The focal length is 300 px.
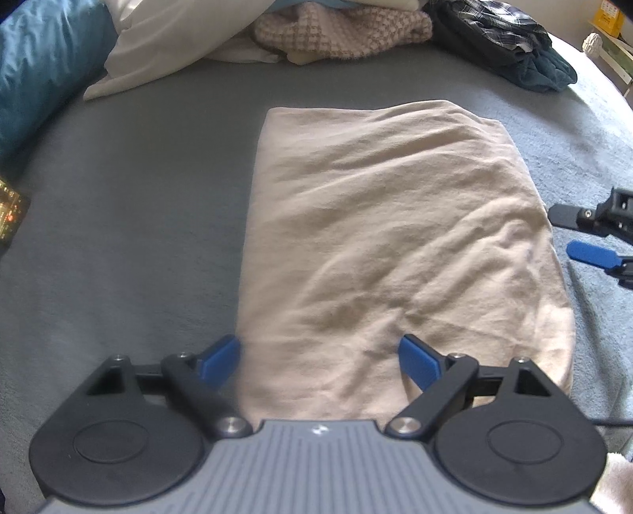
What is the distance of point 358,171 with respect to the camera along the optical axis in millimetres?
169

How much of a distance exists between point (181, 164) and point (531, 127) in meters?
0.38

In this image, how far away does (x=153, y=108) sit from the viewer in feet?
0.88

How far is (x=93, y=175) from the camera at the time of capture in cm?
23.2

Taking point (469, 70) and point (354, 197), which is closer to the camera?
point (354, 197)

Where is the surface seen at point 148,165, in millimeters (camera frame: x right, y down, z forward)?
(-159, -97, 230)

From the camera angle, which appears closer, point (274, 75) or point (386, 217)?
point (386, 217)

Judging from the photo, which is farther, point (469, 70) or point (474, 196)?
point (469, 70)

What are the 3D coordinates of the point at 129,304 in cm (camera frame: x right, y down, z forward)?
(-13.6, 2.6, 17.9)

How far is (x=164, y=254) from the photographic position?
0.635ft

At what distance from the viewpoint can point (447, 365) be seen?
0.303 feet

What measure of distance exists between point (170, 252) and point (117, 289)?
0.05 m

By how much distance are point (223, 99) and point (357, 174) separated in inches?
7.79

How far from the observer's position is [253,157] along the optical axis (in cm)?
22.5

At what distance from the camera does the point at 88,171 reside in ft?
0.77

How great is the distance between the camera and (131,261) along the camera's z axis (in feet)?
0.63

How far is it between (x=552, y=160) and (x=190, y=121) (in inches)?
15.07

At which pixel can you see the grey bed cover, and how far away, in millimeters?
(131,221), 207 millimeters

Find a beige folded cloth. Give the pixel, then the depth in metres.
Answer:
(379,245), 0.154 metres
